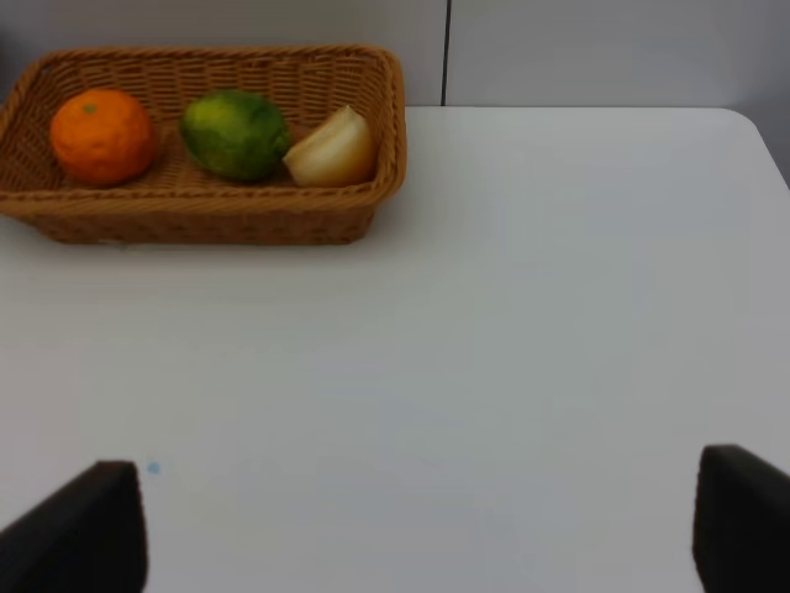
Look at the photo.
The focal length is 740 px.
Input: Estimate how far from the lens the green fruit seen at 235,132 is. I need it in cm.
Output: 53.4 cm
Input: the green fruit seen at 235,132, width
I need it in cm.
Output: 7.4 cm
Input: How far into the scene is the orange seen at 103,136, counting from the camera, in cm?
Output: 53.4 cm
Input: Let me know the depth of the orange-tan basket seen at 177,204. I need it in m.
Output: 0.483 m
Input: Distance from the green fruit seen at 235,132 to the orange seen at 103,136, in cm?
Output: 9.3 cm
